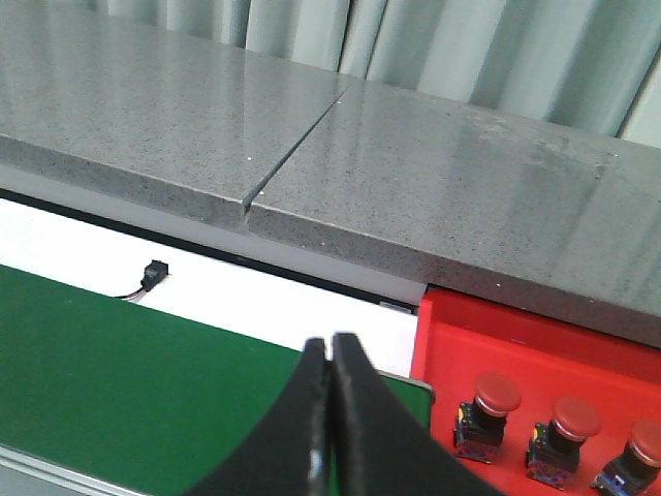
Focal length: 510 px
Question: What lateral and vertical jog brings the TCP onto the line toward the round red button cap at (574, 415)?
A: 19.2 cm to the right, 20.6 cm down
B: 19.2 cm to the left, 20.6 cm down
C: 19.2 cm to the right, 20.6 cm up
D: 19.2 cm to the left, 20.6 cm up
Answer: A: 19.2 cm to the right, 20.6 cm down

Question: After going 34 cm forward, am I still short of the round red button cap at (574, 415)?
A: No
B: Yes
Answer: A: No

